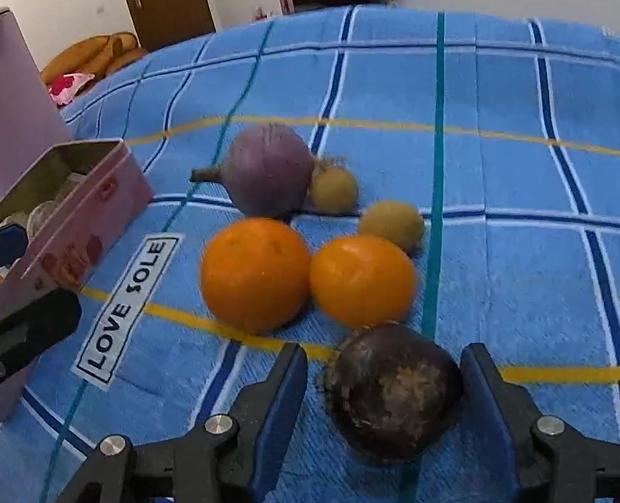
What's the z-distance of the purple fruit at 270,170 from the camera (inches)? 6.9 inches
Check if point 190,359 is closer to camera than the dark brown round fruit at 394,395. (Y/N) N
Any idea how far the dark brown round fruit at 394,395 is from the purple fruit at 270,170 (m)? 0.119 metres
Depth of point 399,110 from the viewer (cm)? 23.7 centimetres
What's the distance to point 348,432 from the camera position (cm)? 9.5 centimetres
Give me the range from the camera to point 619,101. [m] 0.177 metres
